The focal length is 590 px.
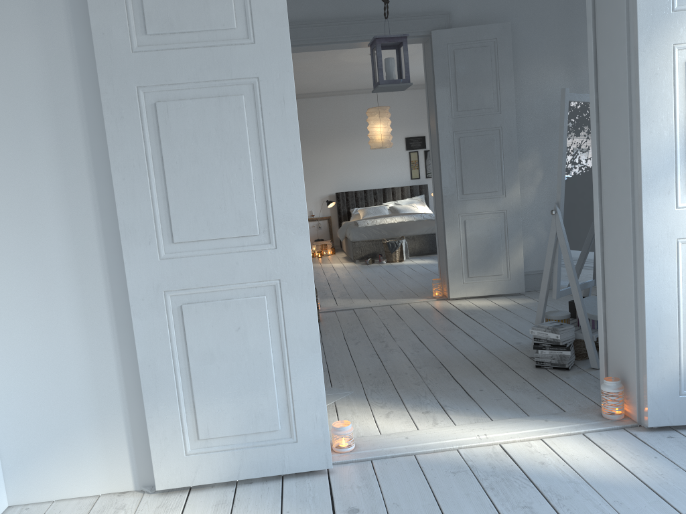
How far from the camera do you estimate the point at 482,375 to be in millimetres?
3245

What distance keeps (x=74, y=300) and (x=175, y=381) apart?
0.48m

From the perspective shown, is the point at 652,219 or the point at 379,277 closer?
the point at 652,219

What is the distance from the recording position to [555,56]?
5.25 m

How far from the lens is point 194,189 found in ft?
6.90

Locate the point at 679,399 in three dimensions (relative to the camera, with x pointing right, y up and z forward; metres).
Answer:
(1.33, -0.52, 2.35)

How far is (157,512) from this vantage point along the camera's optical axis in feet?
6.91

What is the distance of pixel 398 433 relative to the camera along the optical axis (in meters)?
2.57

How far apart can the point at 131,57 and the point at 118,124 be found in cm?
23

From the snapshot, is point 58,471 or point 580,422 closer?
point 58,471

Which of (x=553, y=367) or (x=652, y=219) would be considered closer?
(x=652, y=219)

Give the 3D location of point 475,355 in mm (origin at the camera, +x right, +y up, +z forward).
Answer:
(806, -536, 3619)

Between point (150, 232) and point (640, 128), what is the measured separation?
1.84 meters

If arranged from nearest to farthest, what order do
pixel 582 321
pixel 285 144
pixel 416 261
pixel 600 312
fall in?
pixel 285 144 → pixel 600 312 → pixel 582 321 → pixel 416 261

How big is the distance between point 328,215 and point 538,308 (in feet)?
25.1

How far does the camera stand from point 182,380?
2.19 metres

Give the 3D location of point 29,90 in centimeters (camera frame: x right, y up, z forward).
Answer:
(-110, 62, 208)

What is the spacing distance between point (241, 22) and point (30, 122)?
2.71 feet

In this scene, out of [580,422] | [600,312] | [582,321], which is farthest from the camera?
[582,321]

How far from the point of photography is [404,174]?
35.6 ft

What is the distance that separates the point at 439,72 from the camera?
201 inches

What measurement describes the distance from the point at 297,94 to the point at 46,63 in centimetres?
867

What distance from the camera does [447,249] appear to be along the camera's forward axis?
530 centimetres
